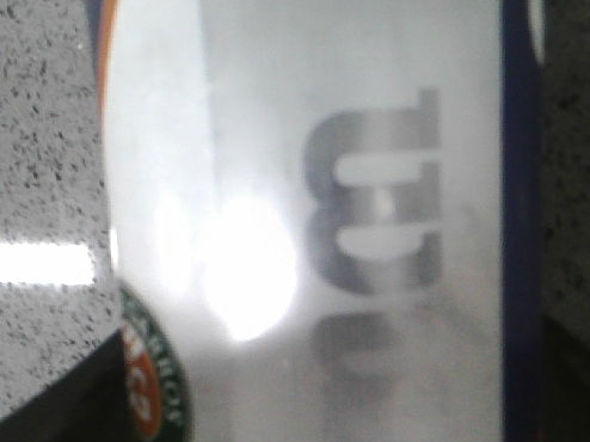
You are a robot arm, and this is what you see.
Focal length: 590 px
The actual distance between point (527, 374) and point (258, 379) is close to 4 centimetres.
A straight line from point (564, 10) to point (136, 184) would be 10 centimetres long.
The depth at point (219, 350) is 8 centimetres.
As the crow flies, point (219, 350) to point (399, 425) is 3 centimetres.
